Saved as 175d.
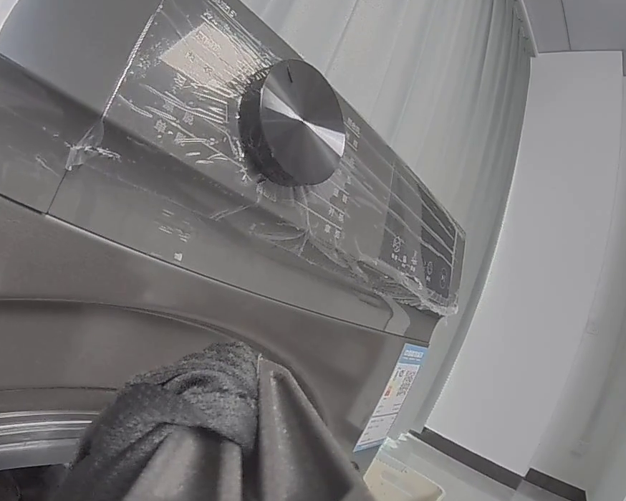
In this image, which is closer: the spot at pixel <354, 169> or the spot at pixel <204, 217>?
The spot at pixel <204, 217>.
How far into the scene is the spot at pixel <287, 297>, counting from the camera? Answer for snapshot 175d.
~21.3 centimetres.
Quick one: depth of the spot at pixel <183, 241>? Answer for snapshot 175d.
~15.5 centimetres.
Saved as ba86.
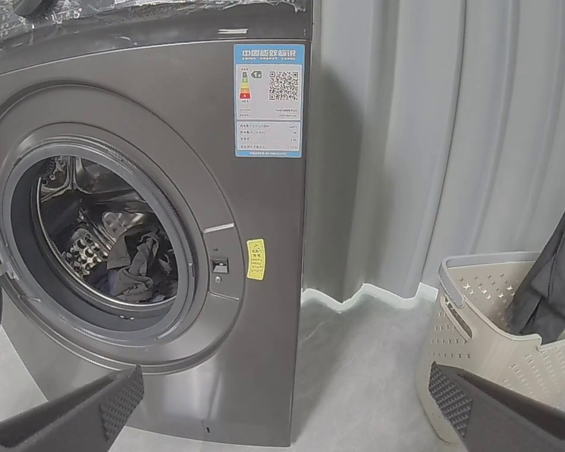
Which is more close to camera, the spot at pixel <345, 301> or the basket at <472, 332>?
The basket at <472, 332>.
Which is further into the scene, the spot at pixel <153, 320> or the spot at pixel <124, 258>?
The spot at pixel <124, 258>.
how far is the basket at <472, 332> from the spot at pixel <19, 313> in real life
~80.9 centimetres.
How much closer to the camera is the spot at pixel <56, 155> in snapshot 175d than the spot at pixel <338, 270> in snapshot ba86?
85.9 centimetres.
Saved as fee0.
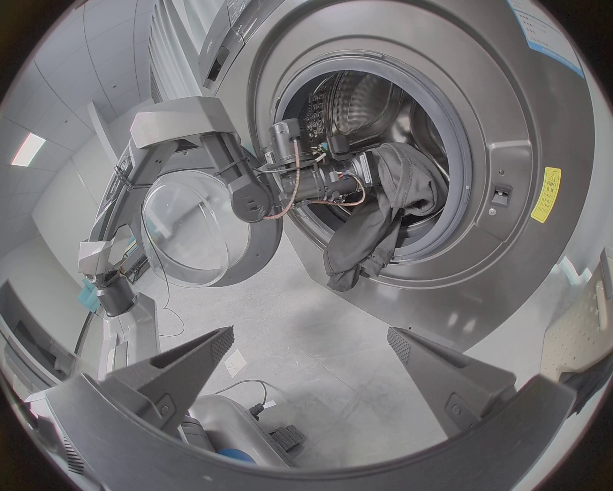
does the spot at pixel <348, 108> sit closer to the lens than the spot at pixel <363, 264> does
No.
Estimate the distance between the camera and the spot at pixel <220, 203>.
~35.2 centimetres.
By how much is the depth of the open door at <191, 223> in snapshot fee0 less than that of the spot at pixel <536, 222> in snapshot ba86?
56.7 centimetres.
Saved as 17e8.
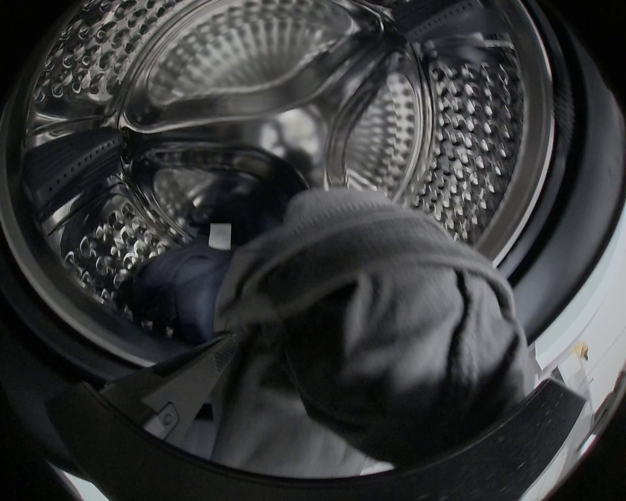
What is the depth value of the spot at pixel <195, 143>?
~17.1 centimetres.
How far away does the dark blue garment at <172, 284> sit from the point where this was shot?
~13.4 centimetres.
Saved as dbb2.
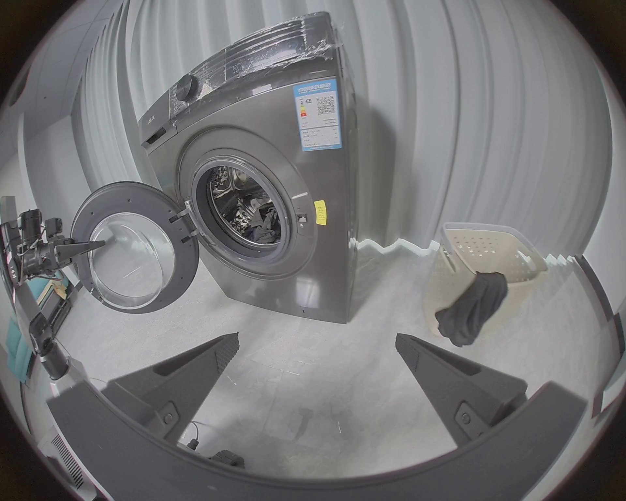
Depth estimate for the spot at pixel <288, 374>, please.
~50.5 centimetres.
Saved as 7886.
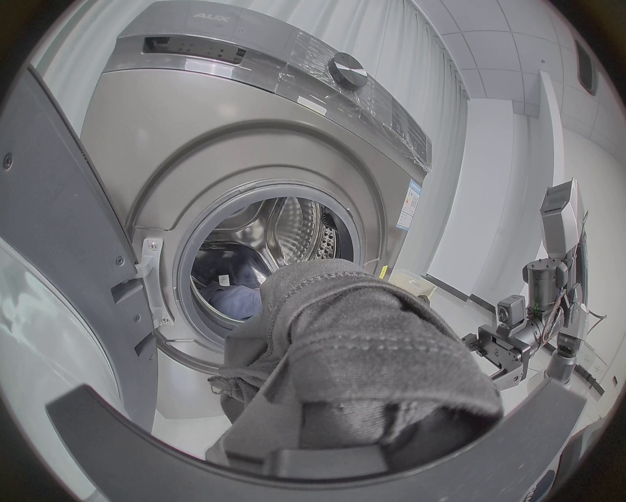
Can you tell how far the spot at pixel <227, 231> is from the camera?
~45.7 centimetres.
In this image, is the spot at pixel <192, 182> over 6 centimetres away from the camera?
Yes.
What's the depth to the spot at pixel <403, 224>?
~37.0 centimetres.
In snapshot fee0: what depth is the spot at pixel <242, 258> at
~45.4 centimetres.
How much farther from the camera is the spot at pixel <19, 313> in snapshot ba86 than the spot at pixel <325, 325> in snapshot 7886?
36.8 centimetres.
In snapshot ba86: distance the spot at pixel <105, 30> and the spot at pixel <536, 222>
~132.0 centimetres.
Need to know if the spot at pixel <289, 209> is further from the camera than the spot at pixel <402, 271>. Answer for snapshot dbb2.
No.
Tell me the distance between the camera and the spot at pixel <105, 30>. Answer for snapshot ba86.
~25.1 centimetres.
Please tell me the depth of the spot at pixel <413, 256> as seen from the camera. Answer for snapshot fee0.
~23.3 centimetres.
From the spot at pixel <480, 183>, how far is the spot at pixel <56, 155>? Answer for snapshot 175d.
~207.6 centimetres.
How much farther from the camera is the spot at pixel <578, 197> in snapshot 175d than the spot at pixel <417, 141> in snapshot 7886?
182.3 centimetres.
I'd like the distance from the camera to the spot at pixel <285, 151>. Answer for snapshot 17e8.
~20.0 centimetres.
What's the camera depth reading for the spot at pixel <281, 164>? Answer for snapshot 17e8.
~20.9 centimetres.
